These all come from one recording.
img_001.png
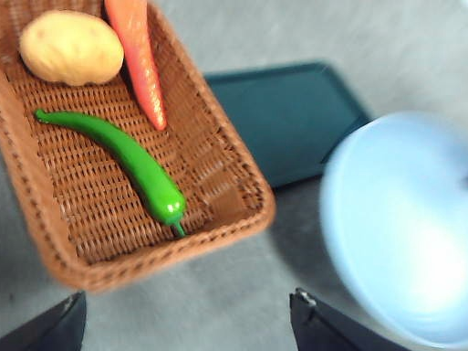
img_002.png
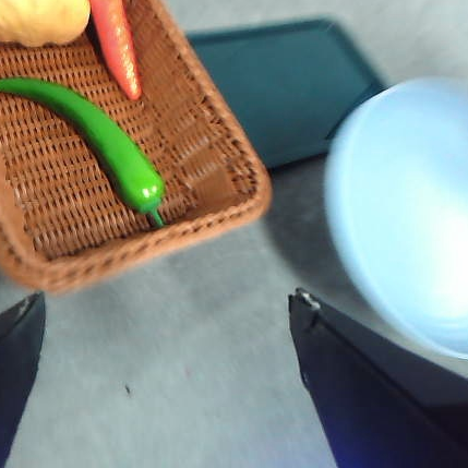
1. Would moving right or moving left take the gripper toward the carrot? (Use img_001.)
left
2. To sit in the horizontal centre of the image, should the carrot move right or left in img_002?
right
